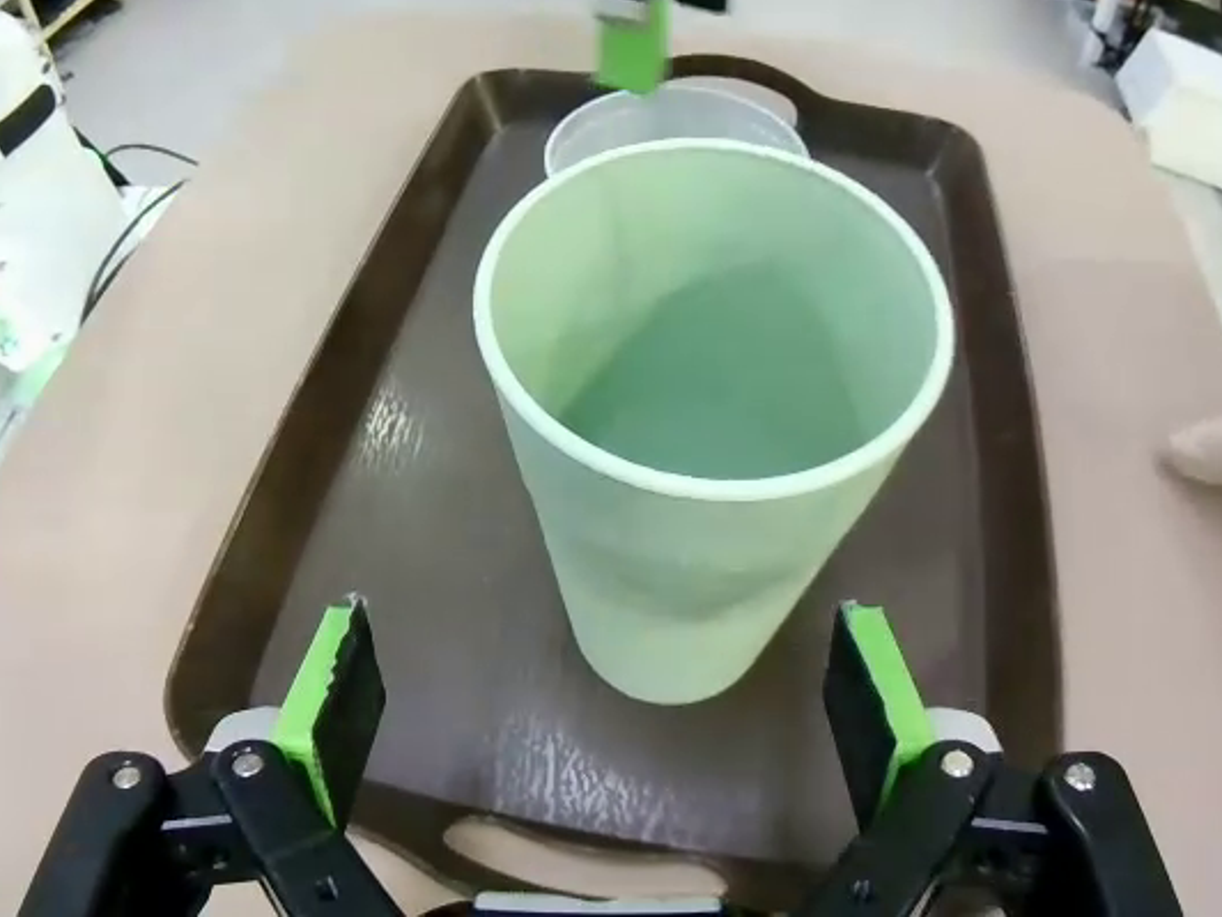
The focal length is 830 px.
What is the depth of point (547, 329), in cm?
18.3
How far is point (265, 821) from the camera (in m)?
0.080
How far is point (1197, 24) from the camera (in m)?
1.682
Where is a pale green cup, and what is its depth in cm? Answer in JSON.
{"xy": [715, 329], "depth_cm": 21.0}
